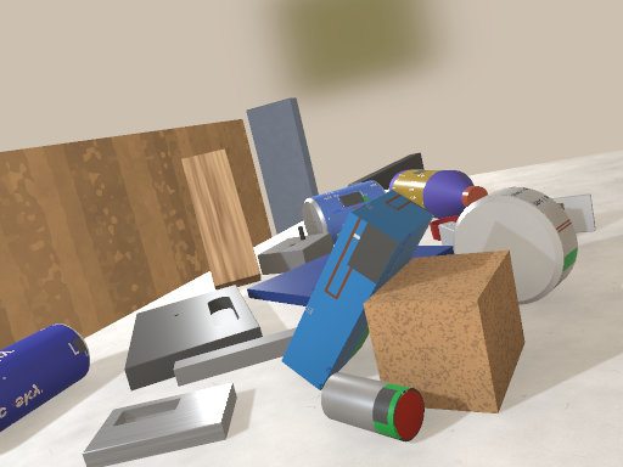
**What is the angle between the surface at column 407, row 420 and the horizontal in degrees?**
90

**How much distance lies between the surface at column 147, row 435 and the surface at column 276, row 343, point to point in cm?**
12.3

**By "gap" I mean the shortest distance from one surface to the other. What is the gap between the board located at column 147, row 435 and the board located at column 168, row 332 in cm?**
5.2

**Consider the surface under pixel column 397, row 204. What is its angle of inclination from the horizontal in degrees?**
39

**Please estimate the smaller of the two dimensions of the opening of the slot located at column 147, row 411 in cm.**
2.0

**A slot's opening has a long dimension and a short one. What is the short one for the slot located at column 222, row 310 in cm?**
2.3

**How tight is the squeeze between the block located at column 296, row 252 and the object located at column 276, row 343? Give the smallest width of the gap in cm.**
22.7

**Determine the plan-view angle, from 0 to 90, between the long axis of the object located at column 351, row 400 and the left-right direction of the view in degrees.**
45

